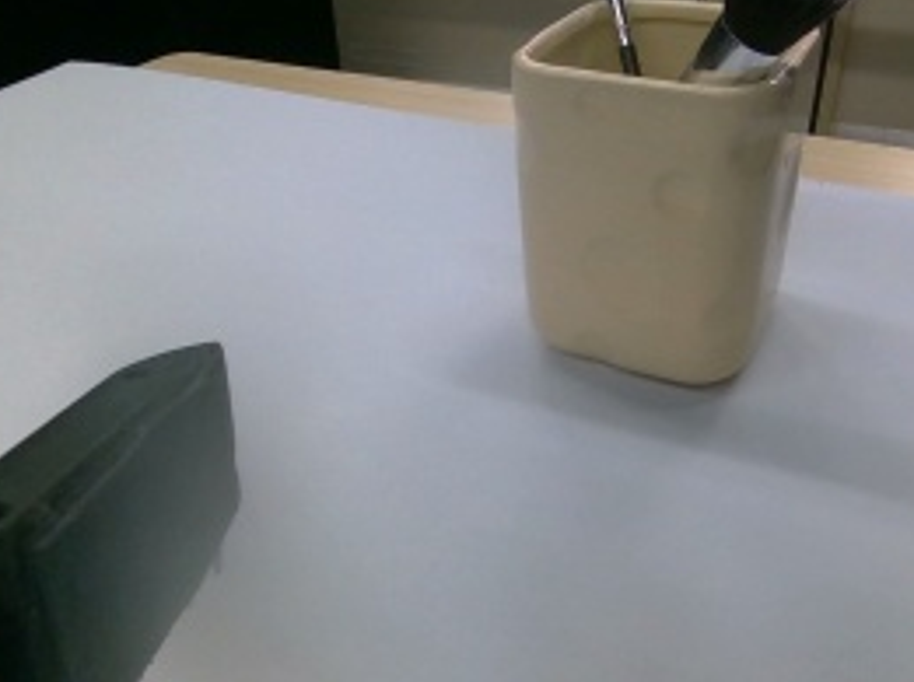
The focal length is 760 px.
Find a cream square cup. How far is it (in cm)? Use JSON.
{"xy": [660, 159], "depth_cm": 21.2}
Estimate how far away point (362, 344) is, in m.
0.297
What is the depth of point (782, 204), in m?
0.244
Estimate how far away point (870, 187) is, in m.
0.412
